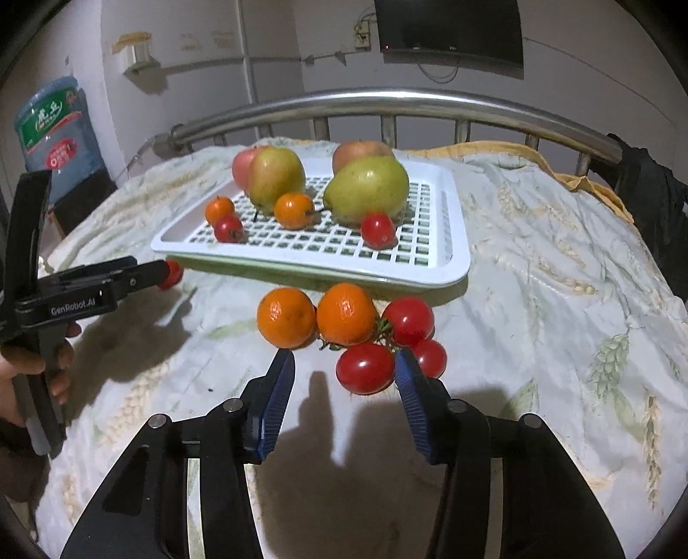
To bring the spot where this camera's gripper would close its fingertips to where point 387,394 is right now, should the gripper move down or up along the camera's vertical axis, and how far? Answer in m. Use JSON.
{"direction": "down", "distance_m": 0.025}

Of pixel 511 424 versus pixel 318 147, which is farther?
pixel 318 147

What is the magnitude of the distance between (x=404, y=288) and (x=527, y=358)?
10.3cm

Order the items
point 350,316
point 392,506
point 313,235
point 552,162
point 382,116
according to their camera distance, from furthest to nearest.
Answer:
point 552,162 → point 382,116 → point 313,235 → point 350,316 → point 392,506

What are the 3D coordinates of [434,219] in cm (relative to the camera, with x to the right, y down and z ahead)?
(9.7, -7.1, 25.9)

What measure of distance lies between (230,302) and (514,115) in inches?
20.74

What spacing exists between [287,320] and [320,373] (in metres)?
0.038

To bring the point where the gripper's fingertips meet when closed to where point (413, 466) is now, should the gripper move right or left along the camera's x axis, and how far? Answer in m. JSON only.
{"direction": "right", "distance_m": 0.035}

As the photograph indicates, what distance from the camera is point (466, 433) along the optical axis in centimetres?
6.2

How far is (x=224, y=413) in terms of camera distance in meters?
0.071

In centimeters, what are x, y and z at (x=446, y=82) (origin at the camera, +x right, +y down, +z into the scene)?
(56.3, -109.5, 101.8)

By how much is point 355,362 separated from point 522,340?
12.0 cm

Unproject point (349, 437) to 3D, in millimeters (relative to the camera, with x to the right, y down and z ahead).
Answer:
(4, 80, 124)

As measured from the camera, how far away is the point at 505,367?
0.457 ft

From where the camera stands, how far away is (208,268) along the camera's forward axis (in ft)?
0.778

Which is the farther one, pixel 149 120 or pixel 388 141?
pixel 149 120

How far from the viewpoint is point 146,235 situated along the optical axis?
1.043ft

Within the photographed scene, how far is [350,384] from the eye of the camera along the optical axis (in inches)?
5.35

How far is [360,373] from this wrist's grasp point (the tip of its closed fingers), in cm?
1.3

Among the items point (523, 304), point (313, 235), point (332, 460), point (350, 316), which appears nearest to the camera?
point (332, 460)

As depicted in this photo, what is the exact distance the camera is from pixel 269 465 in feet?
0.370

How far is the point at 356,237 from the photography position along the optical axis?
0.796ft

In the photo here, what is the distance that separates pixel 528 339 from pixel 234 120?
2.173 ft

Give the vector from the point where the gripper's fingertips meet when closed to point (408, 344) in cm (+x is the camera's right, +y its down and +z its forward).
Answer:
(3.7, -0.3, 1.9)

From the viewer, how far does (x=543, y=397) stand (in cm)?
11.8

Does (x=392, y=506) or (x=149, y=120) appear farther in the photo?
(x=149, y=120)

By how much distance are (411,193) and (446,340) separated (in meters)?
0.211
